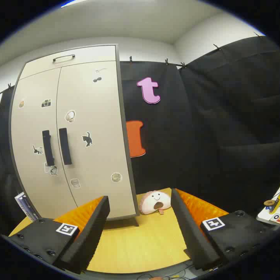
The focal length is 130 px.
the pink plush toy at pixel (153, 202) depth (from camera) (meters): 0.682
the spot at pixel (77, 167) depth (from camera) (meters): 0.436
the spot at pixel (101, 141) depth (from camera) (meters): 0.464
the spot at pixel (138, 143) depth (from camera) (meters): 1.013
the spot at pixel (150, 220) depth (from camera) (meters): 0.602
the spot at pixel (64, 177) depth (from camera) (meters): 0.420
